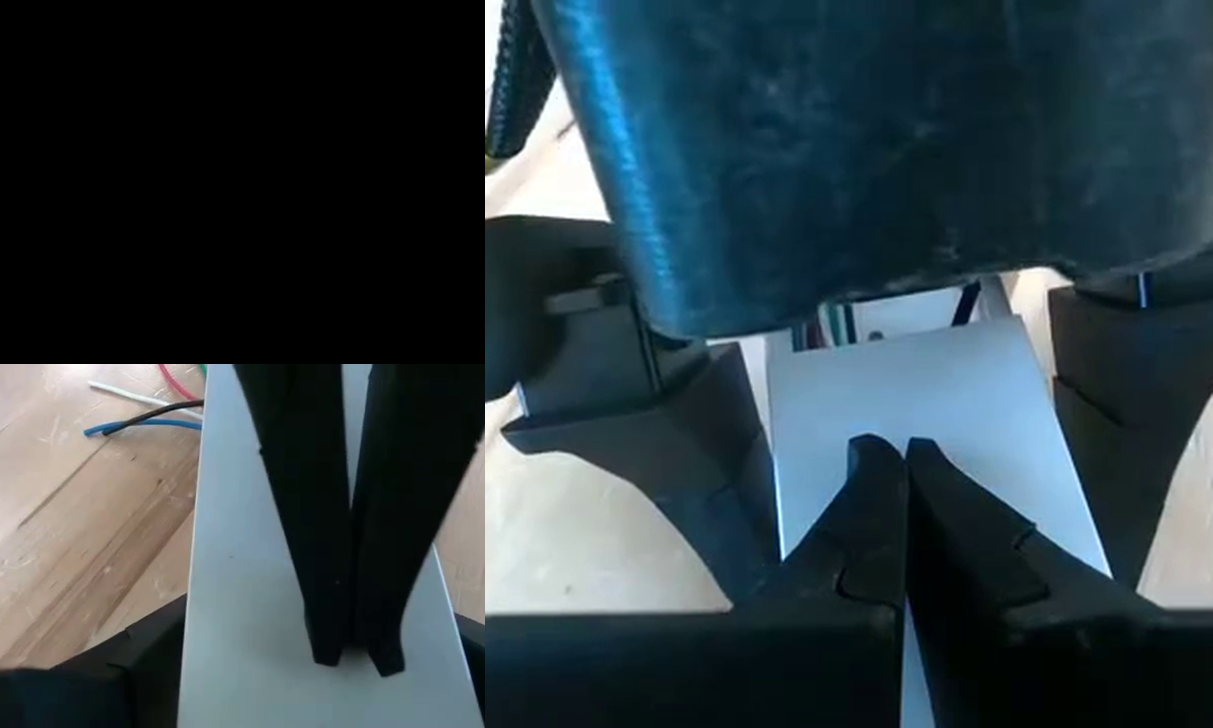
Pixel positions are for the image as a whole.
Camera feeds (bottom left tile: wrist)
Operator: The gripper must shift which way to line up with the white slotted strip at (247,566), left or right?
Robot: Left.
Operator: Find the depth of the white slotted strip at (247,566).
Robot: 3.1 inches.
